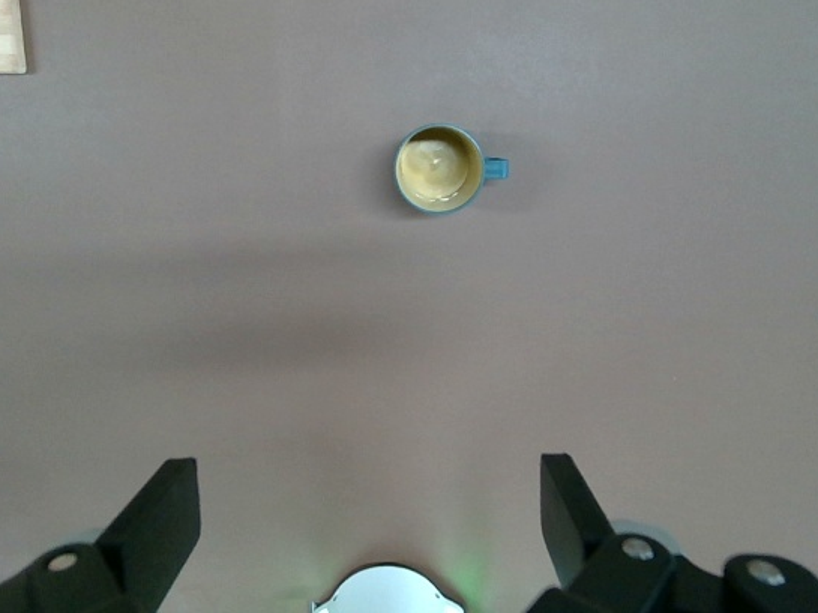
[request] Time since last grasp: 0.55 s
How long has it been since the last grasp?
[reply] 0.55 s
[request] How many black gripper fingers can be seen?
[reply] Two
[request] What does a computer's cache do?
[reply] It keeps frequently used data close at hand so it can be reached faster.
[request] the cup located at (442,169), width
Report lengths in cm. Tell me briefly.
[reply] It measures about 9.4 cm.
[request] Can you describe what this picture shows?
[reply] A blue-handled mug with a yellowish inside sits on a plain greyish surface, seen from above, with two black gripper fingers at the bottom and the corner of a pale wooden-looking object at the top left.
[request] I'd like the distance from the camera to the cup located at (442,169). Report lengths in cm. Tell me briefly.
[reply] Around 61.4 cm.
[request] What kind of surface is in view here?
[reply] A plain greyish-beige surface
